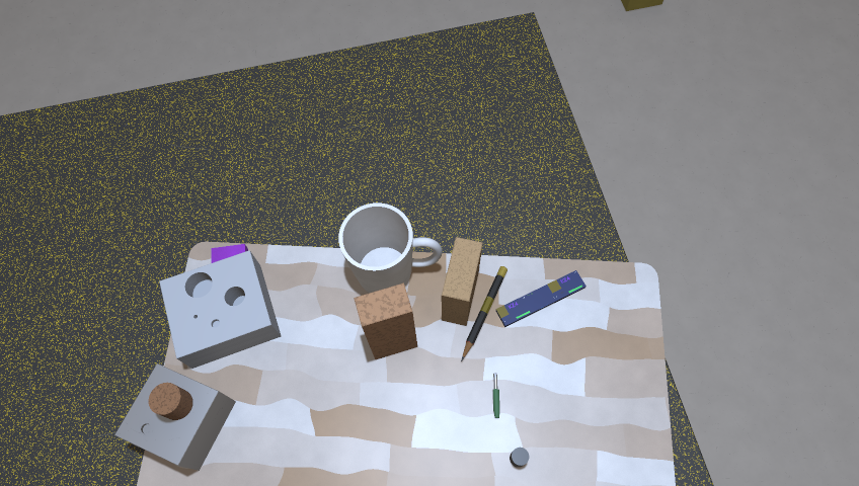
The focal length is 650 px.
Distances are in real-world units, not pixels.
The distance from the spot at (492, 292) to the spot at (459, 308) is 0.074 meters.
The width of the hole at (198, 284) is 0.030 meters.
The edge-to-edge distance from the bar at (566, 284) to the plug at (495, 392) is 0.054 meters.
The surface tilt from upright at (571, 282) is 90 deg.
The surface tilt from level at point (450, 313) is 90 deg.
